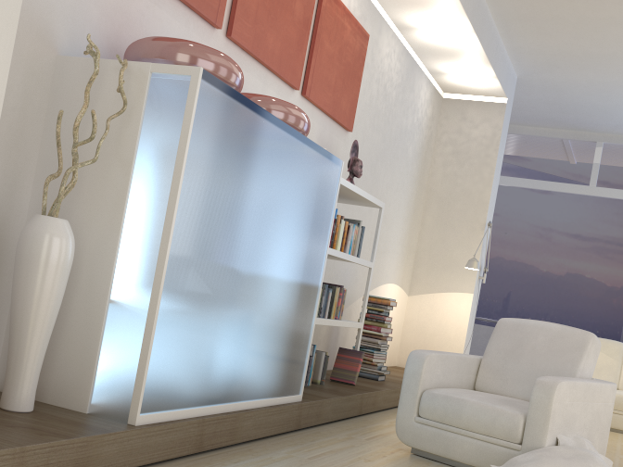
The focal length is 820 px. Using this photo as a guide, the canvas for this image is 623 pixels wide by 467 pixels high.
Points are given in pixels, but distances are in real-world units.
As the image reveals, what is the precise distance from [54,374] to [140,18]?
67.8 inches

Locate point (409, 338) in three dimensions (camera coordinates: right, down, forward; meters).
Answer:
(1.07, 1.15, 8.93)

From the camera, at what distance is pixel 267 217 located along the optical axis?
12.9 ft

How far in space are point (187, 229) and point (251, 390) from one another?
1.10 meters

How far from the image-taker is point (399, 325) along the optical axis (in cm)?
884

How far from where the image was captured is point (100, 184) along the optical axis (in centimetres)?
331

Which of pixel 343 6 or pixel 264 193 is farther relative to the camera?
pixel 343 6

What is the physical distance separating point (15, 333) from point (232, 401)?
1168 millimetres

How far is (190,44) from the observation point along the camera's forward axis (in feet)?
11.5

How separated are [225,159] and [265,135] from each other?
369 millimetres

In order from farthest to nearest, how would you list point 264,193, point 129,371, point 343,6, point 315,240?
point 343,6 → point 315,240 → point 264,193 → point 129,371

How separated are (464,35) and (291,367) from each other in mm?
3995

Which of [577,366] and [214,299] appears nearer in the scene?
[214,299]

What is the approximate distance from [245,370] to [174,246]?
0.96m

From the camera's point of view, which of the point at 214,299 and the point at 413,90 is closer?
the point at 214,299

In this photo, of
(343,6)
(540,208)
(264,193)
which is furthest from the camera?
(540,208)

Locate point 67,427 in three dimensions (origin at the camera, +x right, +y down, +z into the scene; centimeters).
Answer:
(-86, 68, 288)

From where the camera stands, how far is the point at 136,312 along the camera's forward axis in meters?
3.18

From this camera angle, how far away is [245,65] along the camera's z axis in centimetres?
494

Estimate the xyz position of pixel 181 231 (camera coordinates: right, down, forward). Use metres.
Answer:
(-0.51, -0.01, 3.24)

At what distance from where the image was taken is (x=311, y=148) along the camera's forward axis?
4.29 metres

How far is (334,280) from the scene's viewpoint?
681 cm

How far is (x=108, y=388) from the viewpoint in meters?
3.18
